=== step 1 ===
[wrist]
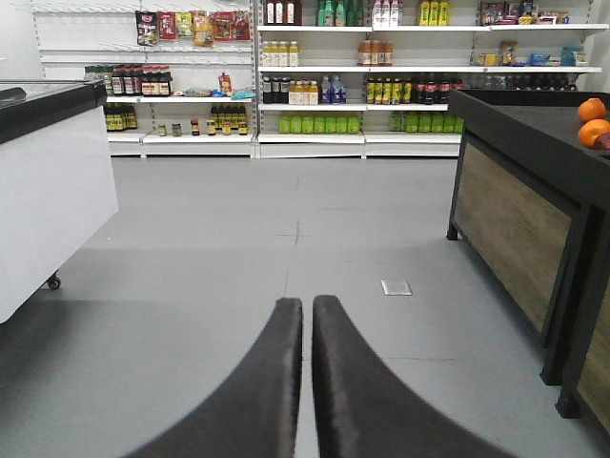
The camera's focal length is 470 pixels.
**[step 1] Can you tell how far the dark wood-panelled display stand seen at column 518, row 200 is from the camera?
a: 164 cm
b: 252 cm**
a

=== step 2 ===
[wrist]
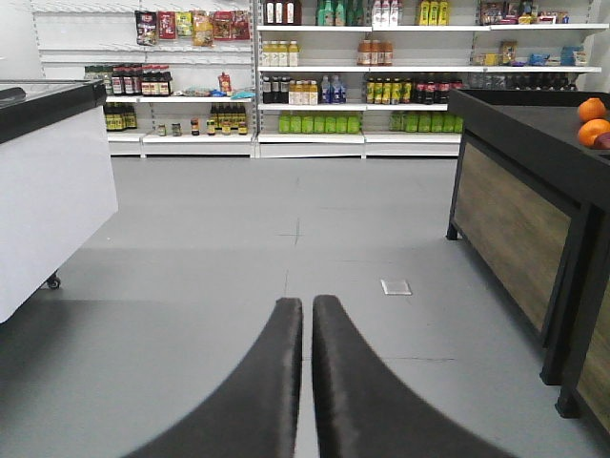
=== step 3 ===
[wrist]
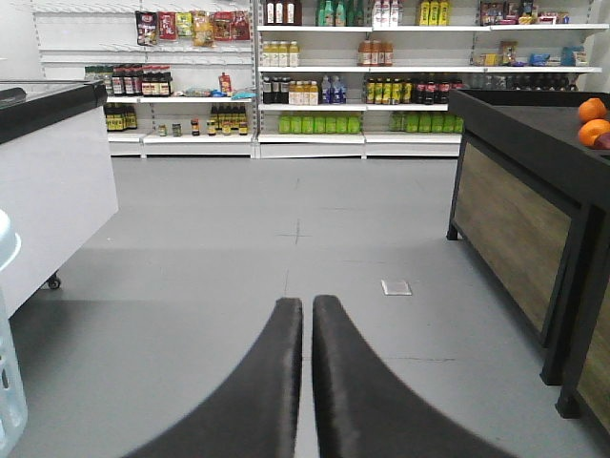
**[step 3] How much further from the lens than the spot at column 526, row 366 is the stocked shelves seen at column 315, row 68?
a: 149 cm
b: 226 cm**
b

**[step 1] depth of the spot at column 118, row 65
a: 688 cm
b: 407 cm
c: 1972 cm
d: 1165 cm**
b

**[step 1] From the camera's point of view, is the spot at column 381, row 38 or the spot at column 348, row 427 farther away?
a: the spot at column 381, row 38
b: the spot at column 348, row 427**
a

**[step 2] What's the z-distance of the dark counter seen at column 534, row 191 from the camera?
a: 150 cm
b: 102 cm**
a

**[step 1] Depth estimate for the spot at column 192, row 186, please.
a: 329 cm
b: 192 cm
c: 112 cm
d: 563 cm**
a

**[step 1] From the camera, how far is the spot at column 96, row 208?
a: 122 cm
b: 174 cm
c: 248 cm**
b

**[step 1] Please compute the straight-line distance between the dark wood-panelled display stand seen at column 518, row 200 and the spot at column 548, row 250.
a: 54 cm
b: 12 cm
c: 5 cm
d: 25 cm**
d

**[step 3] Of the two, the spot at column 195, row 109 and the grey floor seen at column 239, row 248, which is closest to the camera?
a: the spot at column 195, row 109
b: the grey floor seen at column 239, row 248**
b

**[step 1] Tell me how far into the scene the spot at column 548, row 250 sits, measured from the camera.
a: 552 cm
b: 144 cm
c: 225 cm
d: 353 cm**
b

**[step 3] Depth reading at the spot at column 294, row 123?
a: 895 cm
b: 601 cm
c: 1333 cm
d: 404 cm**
d

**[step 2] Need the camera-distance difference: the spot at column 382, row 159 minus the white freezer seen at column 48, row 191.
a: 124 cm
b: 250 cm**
b

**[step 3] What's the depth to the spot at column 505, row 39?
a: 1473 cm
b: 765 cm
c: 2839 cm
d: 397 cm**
d

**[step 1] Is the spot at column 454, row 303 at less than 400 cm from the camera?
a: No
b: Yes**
b

